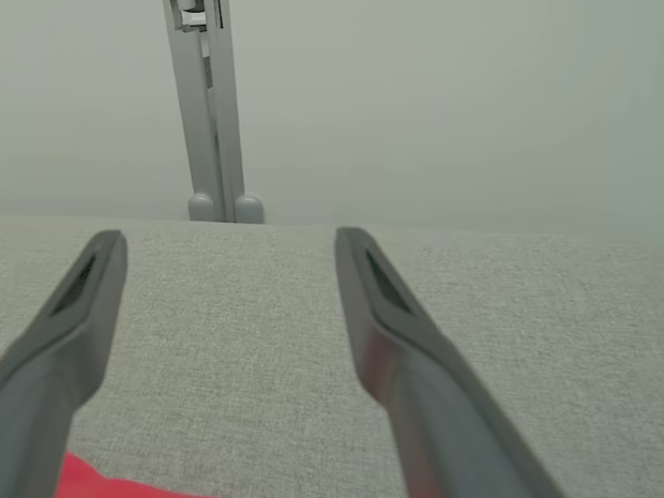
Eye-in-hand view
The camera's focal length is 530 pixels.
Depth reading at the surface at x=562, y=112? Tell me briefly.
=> Looks like 641 mm.
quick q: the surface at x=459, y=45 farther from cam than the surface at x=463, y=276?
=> Yes
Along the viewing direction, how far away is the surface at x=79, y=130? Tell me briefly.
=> I'd say 685 mm.
